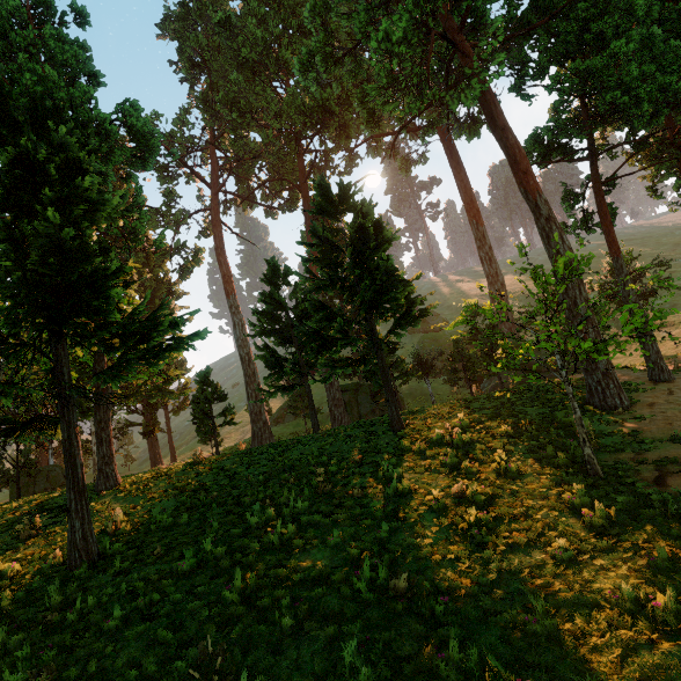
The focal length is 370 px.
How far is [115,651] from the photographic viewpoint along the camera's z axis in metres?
5.86

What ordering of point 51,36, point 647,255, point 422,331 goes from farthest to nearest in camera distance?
point 647,255
point 422,331
point 51,36

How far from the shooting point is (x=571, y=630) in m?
4.64

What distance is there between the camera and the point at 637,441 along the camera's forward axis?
1033 cm

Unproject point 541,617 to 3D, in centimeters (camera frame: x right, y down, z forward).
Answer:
(261, 362, 483)

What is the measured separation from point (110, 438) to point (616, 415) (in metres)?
19.2

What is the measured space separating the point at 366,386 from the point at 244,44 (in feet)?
103

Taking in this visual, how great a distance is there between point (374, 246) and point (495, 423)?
304 inches

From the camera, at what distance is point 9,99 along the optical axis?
10668 millimetres

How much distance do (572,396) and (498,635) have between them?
5.88 metres

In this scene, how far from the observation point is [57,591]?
25.0 feet

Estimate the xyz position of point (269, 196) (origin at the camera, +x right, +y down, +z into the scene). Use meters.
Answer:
(-8.79, -17.64, 45.57)

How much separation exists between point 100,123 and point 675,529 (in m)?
20.6

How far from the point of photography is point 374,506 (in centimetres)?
894

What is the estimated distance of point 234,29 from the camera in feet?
105

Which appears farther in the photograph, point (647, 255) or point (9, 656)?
point (647, 255)

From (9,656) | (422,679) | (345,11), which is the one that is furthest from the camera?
(345,11)

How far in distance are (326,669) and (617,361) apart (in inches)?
1477

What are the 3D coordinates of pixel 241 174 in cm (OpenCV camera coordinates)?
(-1134, -1892, 4235)

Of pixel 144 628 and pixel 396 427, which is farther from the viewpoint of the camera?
pixel 396 427

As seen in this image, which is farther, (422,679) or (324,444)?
(324,444)

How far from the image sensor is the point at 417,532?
7735 mm

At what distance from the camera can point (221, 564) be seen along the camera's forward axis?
7557 mm
